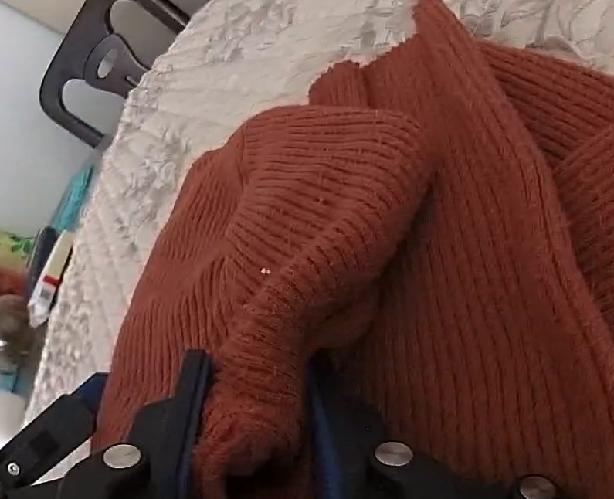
Pixel (501, 232) appears at a camera distance of 103 millimeters.
The Euclidean distance from pixel (325, 20) to pixel (268, 374) measures 239 millimeters.
The depth gap between pixel (337, 214) and the farther pixel (7, 92) is 811 millimeters.
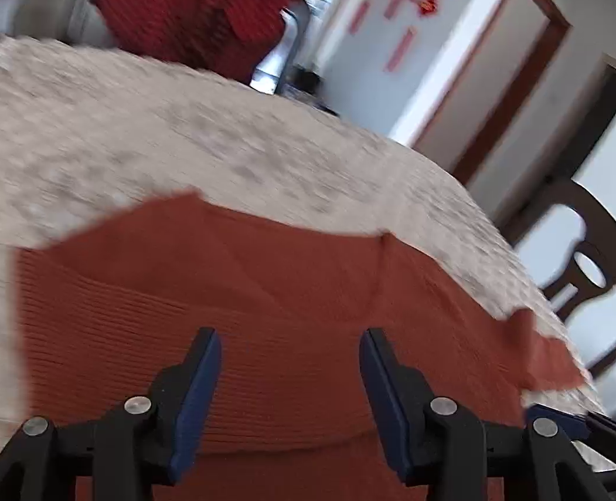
The sweater near (264, 307) appears at a camera distance of 203 millimeters.
The Euclidean distance from pixel (490, 253) to the sweater near (264, 307) measures 410 millimeters.
The depth gap between pixel (105, 295) and the farther pixel (463, 24) is 1588 millimeters.
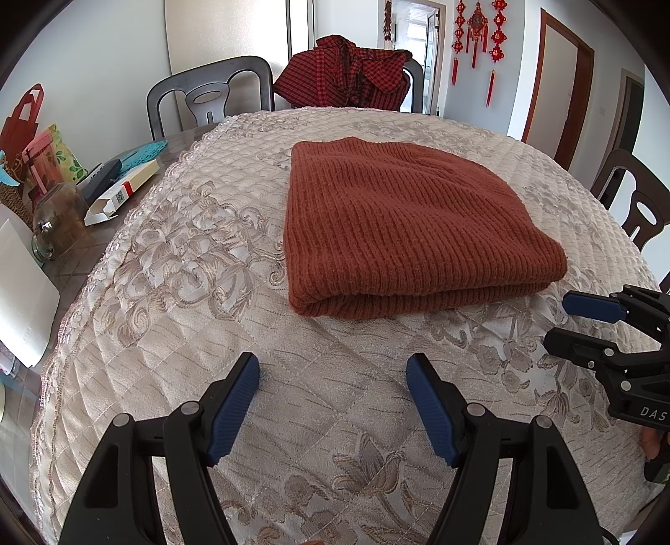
The red plaid garment near (348, 71) appears at a camera distance of 552 millimeters.
The Euclidean distance from pixel (502, 97) to the red plaid garment near (348, 71) measures 1950 millimeters.
The depth gap between pixel (352, 458) and the farther pixel (130, 252) is 83 millimeters.
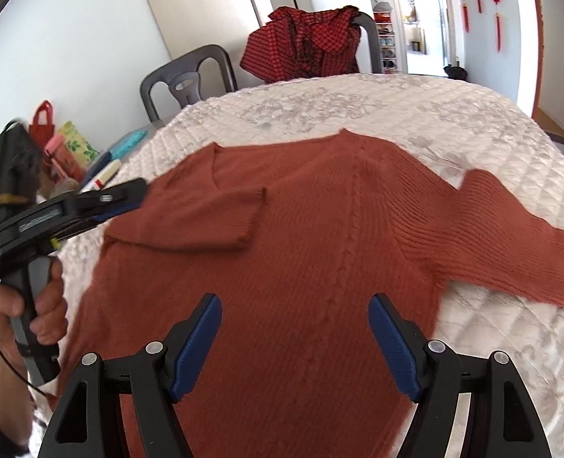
The rust-orange ribbed sweater near (315, 246) appears at a camera distance of 165 millimeters.
The Euclidean distance from pixel (268, 321) to the rust-orange ribbed sweater near (315, 246) measures 60 millimeters.
The depth gap between the red checked garment near (307, 46) and the farther grey chair near (187, 82) is 111 millimeters.
